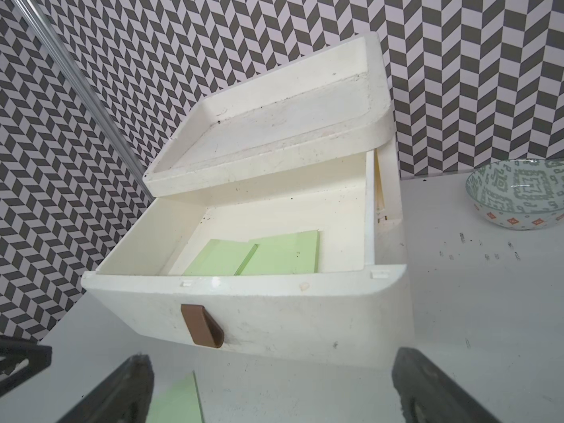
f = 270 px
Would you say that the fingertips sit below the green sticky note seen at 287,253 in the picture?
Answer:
yes
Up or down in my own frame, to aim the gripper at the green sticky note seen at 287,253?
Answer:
down
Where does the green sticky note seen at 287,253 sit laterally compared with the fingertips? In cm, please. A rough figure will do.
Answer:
3cm right
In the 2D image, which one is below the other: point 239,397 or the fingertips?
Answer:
point 239,397
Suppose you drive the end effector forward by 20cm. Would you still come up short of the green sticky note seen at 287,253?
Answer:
no
